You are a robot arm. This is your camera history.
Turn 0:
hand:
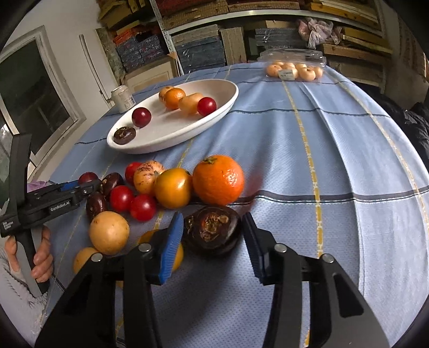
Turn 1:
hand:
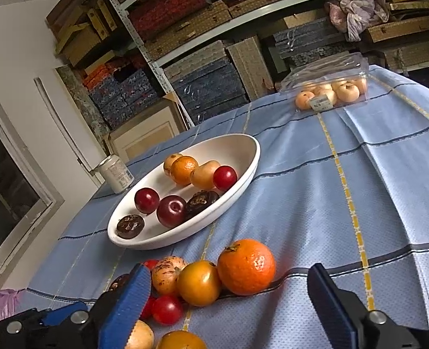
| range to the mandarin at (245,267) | 0.170 meters |
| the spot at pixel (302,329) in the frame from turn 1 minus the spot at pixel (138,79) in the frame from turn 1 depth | -1.392 meters |
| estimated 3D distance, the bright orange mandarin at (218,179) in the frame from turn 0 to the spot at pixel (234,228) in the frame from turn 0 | 0.040 meters |
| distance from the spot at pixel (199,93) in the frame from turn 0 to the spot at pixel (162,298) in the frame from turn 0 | 0.286 meters |
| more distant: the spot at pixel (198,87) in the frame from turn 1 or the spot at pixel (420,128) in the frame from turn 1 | the spot at pixel (198,87) in the frame from turn 1 |
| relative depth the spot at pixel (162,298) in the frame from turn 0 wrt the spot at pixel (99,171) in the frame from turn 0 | -0.154 meters |
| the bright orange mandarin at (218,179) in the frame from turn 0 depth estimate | 0.130 meters |
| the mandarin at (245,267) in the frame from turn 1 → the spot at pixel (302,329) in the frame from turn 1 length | 0.061 meters |
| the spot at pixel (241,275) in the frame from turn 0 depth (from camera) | 0.101 meters |
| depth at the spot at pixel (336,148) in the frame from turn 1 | 0.293 meters |
